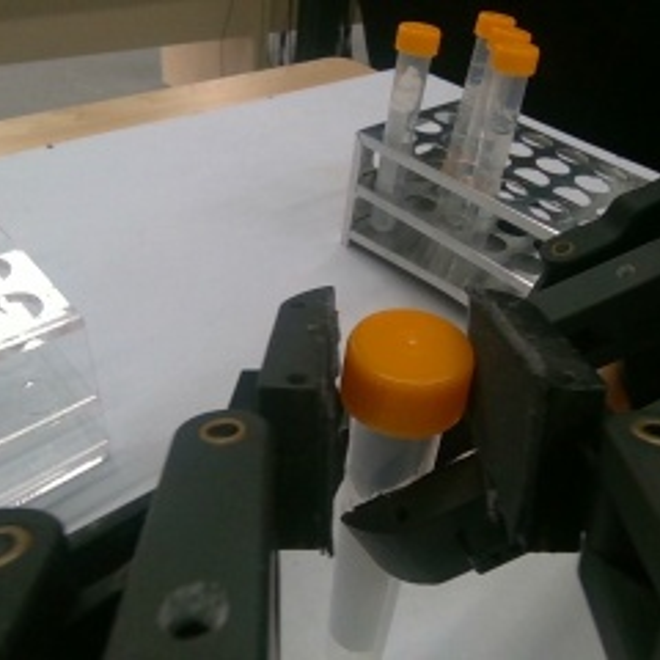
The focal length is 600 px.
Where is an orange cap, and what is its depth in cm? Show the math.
Position in the image: (408, 367)
Endpoints: (344, 361), (468, 386)
Span in pixels = √((468 − 344)² + (386 − 361)²) = 126 px
Physical span ≈ 1.9 cm
Depth = focal length × physical span / span in pixels = 600 × 1.9 / 126 = 9.0 cm
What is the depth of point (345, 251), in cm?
36.5
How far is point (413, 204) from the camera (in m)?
0.325
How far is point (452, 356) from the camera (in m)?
0.094
